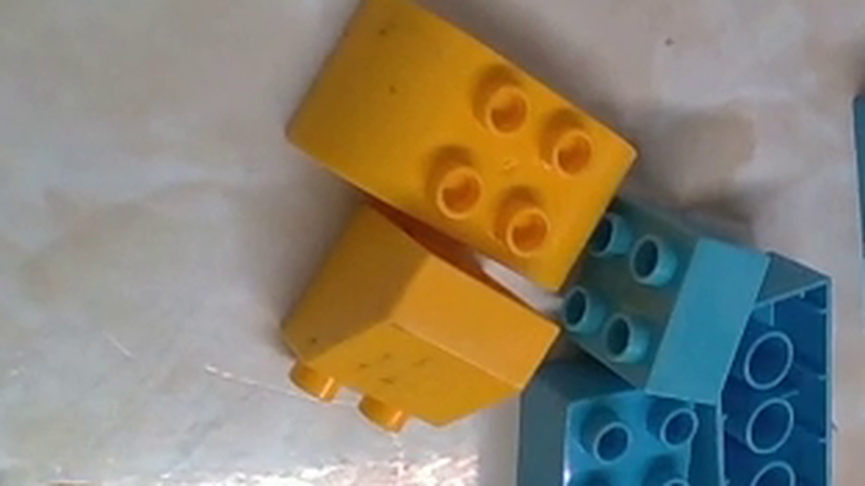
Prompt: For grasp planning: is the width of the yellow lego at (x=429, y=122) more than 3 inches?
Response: No

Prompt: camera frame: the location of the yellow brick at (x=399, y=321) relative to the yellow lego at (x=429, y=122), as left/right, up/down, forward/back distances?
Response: Left by 0.2 inches; down by 1.3 inches; back by 0.3 inches

